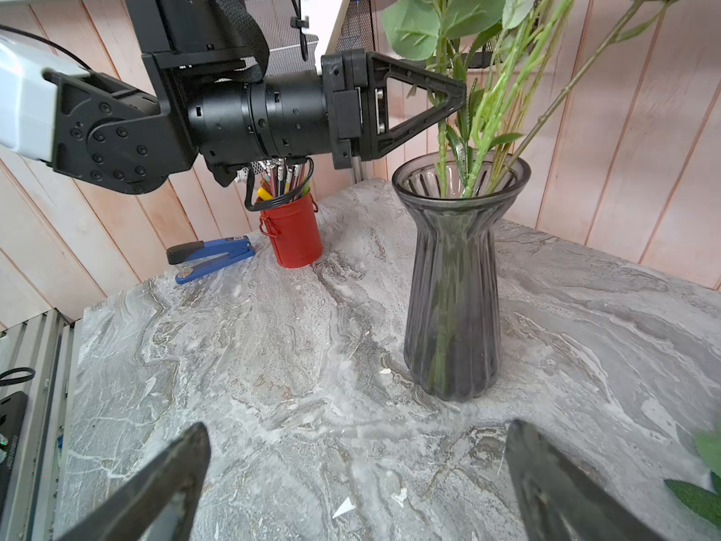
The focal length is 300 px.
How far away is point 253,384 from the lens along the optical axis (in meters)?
0.38

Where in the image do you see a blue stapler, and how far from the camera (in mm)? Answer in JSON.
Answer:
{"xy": [208, 249], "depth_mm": 582}

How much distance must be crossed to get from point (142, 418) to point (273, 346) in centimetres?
16.5

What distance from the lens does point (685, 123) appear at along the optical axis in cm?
34.5

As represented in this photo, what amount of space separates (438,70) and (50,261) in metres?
0.73

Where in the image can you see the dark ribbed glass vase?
[453, 304]

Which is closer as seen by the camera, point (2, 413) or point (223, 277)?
point (2, 413)

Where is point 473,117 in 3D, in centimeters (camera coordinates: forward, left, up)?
(22.9, -8.6, 10.9)

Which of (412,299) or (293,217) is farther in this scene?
(293,217)

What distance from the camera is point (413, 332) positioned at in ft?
1.04

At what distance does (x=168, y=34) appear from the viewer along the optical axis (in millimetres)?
180

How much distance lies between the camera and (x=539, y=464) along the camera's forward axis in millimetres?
82

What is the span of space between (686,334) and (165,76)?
1.764 ft

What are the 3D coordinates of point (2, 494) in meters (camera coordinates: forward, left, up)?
(0.305, 0.361, -0.211)

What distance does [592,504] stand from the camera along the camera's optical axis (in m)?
0.07

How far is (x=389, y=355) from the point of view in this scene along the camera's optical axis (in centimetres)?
37.8

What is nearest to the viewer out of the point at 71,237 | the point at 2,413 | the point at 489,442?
the point at 489,442

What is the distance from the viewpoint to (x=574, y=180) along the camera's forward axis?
0.46 meters

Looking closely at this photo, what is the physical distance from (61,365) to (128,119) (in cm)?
46.9
